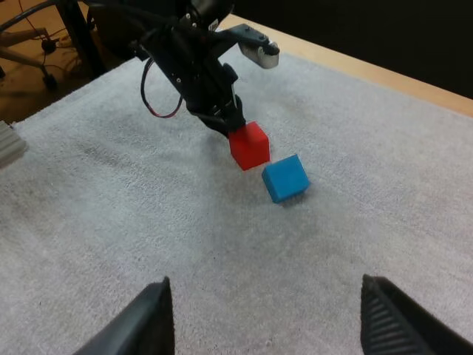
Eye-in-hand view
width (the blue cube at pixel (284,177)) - 1.8 in
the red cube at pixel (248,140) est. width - 2.0 in
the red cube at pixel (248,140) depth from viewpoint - 20.5 in
